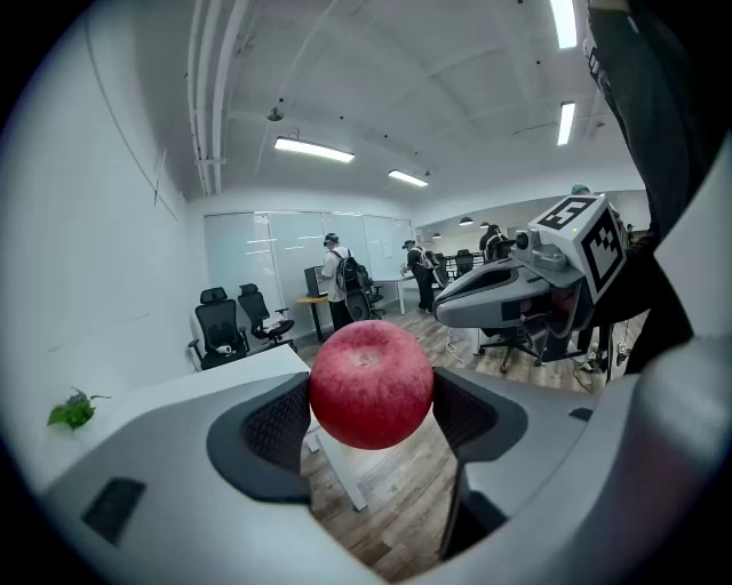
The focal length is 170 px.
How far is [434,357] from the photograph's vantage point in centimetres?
177.8

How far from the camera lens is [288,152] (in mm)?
2444

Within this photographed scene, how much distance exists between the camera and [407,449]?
85.1 cm

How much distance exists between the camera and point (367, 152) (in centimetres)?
299.4

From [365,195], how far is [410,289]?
304.4cm

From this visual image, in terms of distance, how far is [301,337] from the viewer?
3.03 m

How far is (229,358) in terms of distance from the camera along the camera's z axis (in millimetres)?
1433

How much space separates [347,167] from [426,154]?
2.02 meters

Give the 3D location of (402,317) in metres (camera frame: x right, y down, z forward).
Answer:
(0.668, 0.522, 3.327)

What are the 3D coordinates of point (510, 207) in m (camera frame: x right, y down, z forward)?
(3.527, -2.065, 3.306)

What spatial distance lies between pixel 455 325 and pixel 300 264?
3.23 metres

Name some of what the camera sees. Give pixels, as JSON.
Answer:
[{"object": "apple", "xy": [372, 384]}]

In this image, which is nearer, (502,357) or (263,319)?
(502,357)

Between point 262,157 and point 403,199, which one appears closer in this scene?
point 262,157

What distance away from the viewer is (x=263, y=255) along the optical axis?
8.604 ft

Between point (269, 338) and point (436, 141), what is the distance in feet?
16.84

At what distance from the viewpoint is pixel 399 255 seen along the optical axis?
4.88 metres

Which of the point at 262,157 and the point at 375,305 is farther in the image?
the point at 375,305
